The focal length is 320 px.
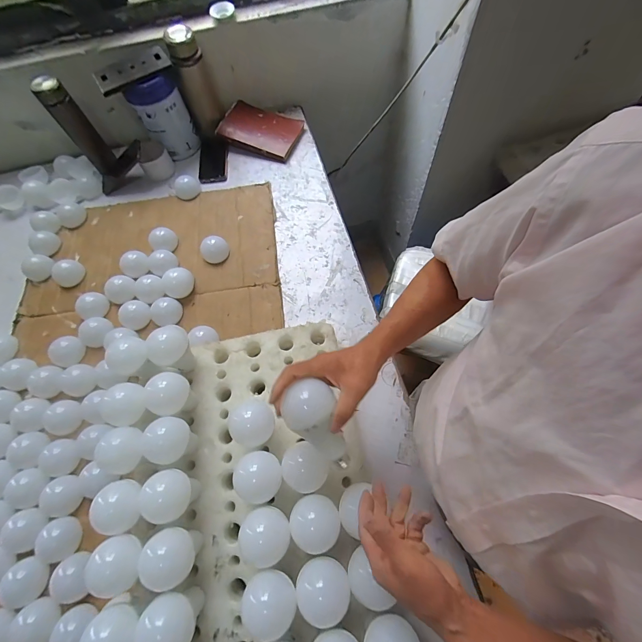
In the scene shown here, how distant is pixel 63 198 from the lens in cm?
85.9

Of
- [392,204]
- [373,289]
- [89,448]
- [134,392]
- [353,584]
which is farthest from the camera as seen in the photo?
[373,289]

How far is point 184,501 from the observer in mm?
439

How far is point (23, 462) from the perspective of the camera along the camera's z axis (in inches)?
23.46

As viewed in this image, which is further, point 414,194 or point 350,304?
point 414,194

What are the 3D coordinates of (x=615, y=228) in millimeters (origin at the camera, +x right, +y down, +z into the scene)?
(173, -54, 188)

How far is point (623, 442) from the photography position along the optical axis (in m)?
0.192

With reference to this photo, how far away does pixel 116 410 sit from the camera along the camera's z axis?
477mm

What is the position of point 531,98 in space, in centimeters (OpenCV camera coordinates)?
(54.8, -57.9, 83.2)

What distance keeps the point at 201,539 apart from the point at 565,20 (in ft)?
3.906

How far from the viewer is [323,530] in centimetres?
41.1

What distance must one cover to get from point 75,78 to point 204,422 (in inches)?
35.40

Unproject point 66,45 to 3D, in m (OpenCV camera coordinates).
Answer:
(-0.614, -0.664, 0.772)

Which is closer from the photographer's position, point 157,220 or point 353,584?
point 353,584

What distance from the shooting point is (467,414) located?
0.321 m

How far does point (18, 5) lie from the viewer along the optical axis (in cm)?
71.8

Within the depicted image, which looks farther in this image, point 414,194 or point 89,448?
point 414,194

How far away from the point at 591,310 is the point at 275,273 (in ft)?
2.030

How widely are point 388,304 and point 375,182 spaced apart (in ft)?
1.886

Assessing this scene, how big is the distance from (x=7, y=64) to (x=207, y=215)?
55.3 centimetres

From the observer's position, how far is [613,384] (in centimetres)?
19.3

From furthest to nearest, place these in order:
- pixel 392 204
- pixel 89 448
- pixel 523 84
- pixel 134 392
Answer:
pixel 392 204 → pixel 523 84 → pixel 89 448 → pixel 134 392

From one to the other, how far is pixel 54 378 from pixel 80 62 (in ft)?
2.448
